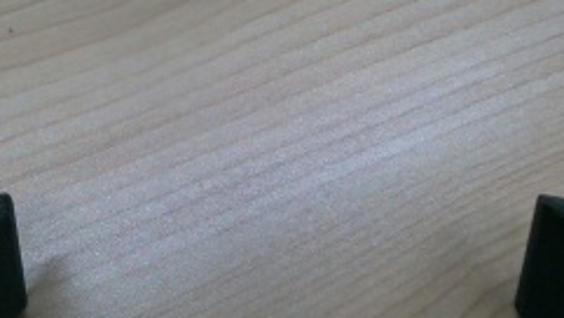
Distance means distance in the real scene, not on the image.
* **dist point (24, 213) to point (406, 97):** 0.090m
* **d_depth(point (555, 118), point (24, 213)):** 0.026m
* **far object point (361, 139) vs point (3, 274):** Point (361, 139)
* **point (417, 80) range from camera:** 0.127m
* **distance camera to point (406, 97):** 0.125m
* **point (530, 31) camera range:** 0.138m
